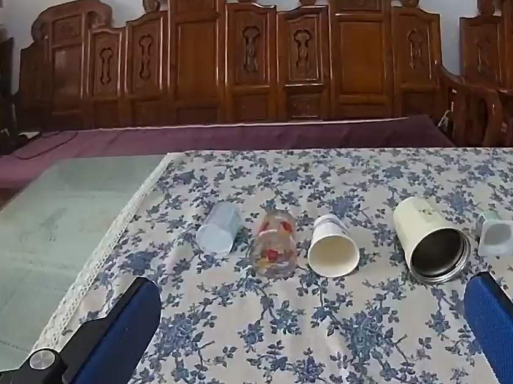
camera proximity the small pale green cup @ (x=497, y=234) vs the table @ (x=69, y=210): The small pale green cup.
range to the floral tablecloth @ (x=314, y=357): 39.9cm.
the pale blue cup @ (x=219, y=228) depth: 56.2cm.
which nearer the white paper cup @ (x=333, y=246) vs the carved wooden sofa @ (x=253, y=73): The white paper cup.
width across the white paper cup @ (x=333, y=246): 7.0cm.
